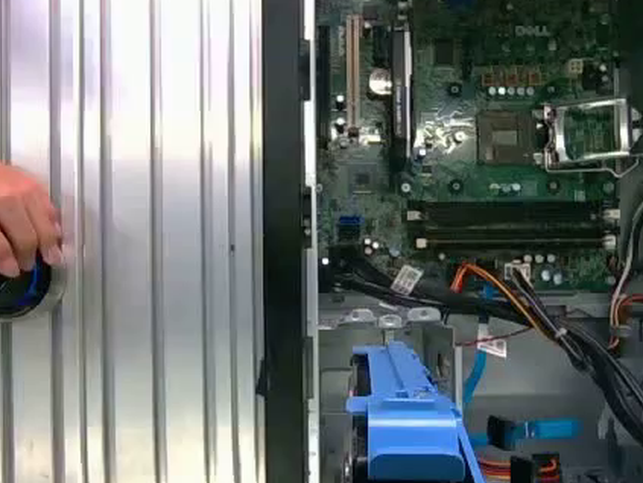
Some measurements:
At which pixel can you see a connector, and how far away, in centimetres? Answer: (525, 480), 28 cm
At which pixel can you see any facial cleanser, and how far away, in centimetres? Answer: Not in view
